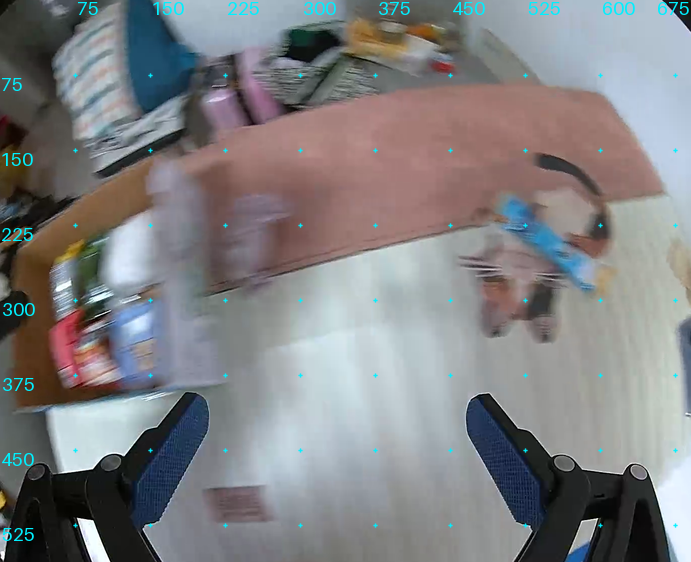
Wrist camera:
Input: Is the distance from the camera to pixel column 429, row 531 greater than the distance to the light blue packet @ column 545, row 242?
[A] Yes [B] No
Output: [B]
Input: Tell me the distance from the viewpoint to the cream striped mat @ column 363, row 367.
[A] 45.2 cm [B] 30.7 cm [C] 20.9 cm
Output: [B]
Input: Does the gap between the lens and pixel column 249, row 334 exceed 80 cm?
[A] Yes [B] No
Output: [B]
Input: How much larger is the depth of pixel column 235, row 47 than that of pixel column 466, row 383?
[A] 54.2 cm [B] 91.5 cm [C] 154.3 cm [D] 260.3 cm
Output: [A]
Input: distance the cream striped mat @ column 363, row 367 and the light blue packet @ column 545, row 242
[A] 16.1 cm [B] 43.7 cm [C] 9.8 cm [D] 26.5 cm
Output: [D]
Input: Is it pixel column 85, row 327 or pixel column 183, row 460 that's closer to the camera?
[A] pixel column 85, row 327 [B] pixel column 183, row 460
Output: [B]
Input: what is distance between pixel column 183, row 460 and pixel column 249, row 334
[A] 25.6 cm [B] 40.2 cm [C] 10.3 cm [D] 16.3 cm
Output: [A]
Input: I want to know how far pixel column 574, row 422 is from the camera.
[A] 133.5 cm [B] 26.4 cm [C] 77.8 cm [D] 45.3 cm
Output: [B]
